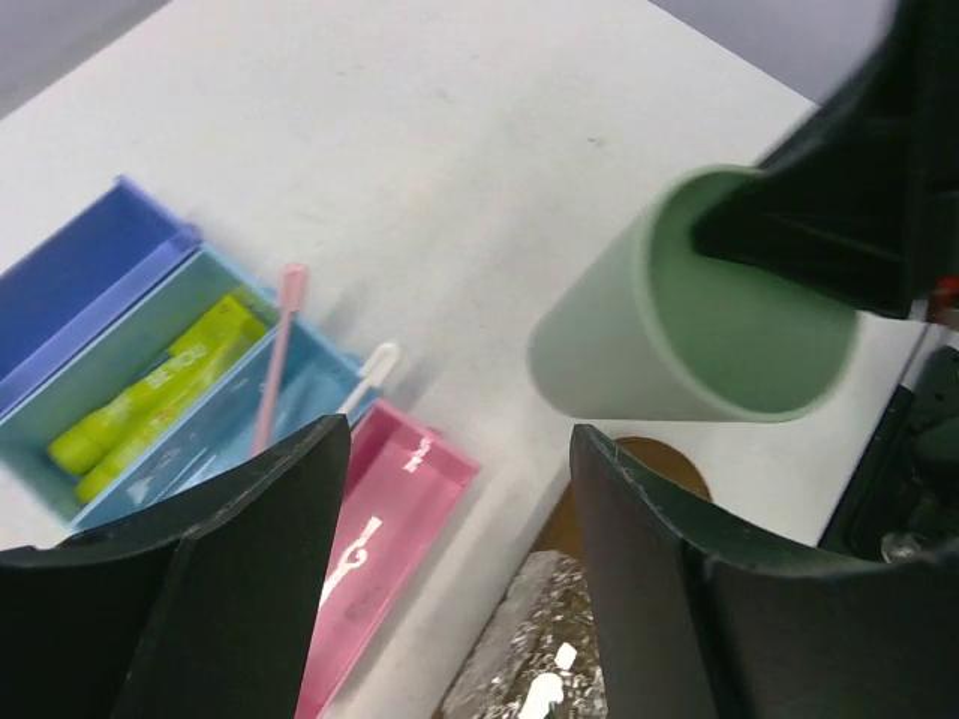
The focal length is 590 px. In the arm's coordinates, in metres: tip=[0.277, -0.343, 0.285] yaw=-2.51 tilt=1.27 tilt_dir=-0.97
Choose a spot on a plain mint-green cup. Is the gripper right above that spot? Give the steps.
Plain mint-green cup: pixel (746, 328)
Where the gripper would land: (429, 537)
Offset right in the picture ~ 0.117 m
Offset up in the picture ~ 0.062 m
Picture right, in the arm's axes = (cos(yaw), sin(yaw)) = (cos(-2.51), sin(-2.51)) = (-0.807, -0.590)
Picture up, in the arm's axes = (-sin(yaw), cos(yaw)) = (0.590, -0.807)
Move = offset right * picture right + offset up * picture up = 0.117 * (-0.807, -0.590) + 0.062 * (0.590, -0.807) = (-0.058, -0.119) m
Goal = tip + move = (0.277, -0.343) + (-0.058, -0.119) = (0.219, -0.462) m
Distance to move = sqrt((-0.058)**2 + (-0.119)**2) = 0.132 m
Lined up (within 0.02 m)? 0.132 >= 0.02, so no
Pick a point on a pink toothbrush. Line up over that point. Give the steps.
Pink toothbrush: pixel (294, 273)
Where the gripper would land: (429, 537)
Offset right in the picture ~ -0.087 m
Offset up in the picture ~ 0.137 m
Picture right, in the arm's axes = (cos(yaw), sin(yaw)) = (cos(-2.51), sin(-2.51)) = (-0.807, -0.590)
Picture up, in the arm's axes = (-sin(yaw), cos(yaw)) = (0.590, -0.807)
Move = offset right * picture right + offset up * picture up = -0.087 * (-0.807, -0.590) + 0.137 * (0.590, -0.807) = (0.151, -0.059) m
Goal = tip + move = (0.277, -0.343) + (0.151, -0.059) = (0.428, -0.402) m
Distance to move = sqrt(0.151**2 + (-0.059)**2) = 0.162 m
Lined up already (within 0.02 m)? 0.162 >= 0.02, so no
